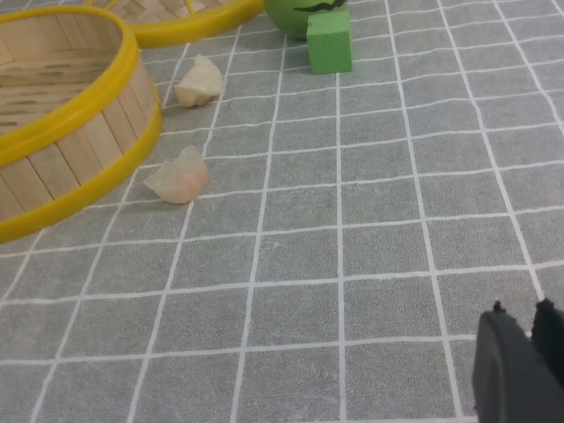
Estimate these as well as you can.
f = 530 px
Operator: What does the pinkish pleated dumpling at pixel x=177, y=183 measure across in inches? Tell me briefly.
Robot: 1.5 in, roughly.
